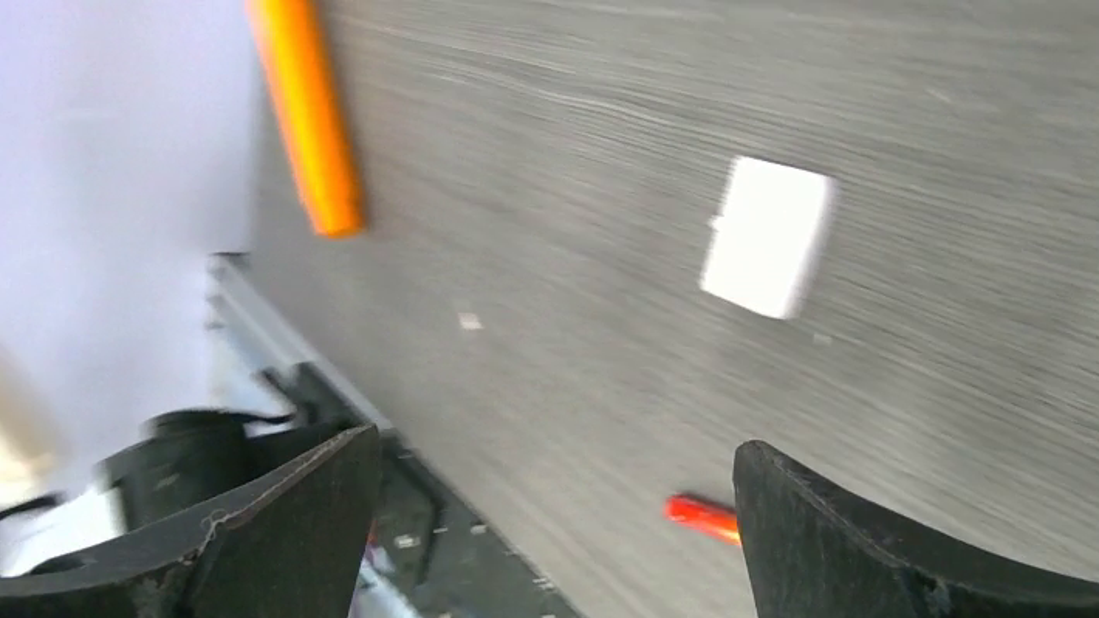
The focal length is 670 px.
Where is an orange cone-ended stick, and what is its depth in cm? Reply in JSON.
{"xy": [324, 192], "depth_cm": 41.4}
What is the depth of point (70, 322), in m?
0.593
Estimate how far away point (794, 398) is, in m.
0.233
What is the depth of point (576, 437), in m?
0.314
